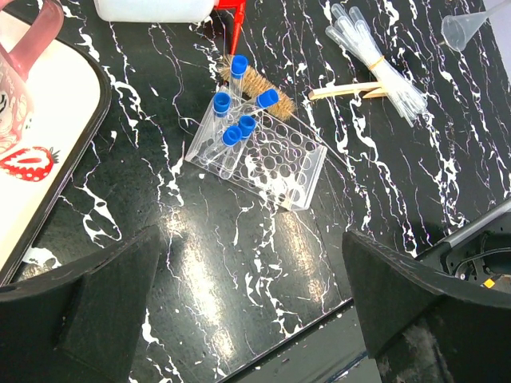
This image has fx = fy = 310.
If only the left half of the picture were kept, would the part of the strawberry tray at 68,84 be cropped out?
Options: no | yes
no
From the camera's view, which side of the pink mug at 17,104 should you push, right or left, to slide it toward the brown brush at 256,84?
Options: right | left
left
To move the view from the pink mug at 17,104 over to the brown brush at 256,84, should the camera pan right or left?
Options: left | right
right
